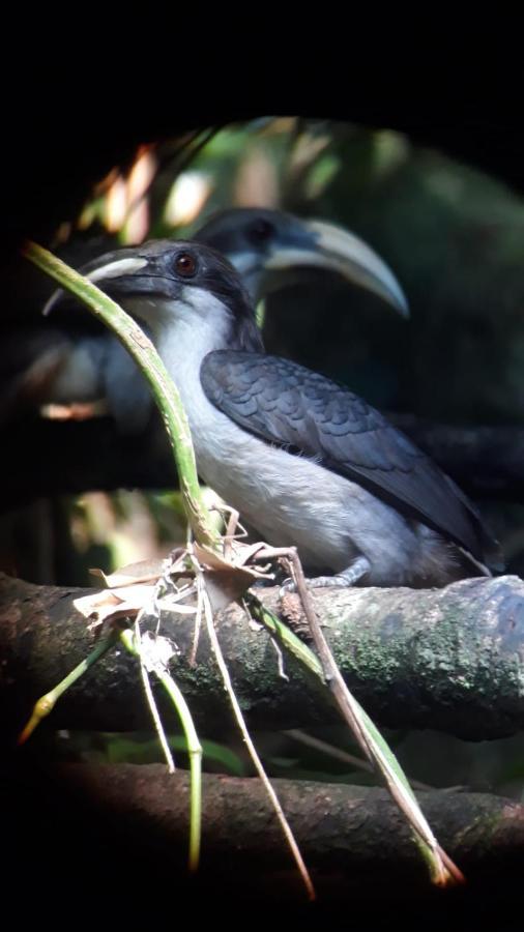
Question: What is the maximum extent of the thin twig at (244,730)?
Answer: 19.3 cm

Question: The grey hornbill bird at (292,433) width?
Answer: 10.6 cm

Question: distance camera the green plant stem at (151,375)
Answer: 96.3 cm

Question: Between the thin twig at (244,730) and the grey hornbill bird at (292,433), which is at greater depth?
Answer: the grey hornbill bird

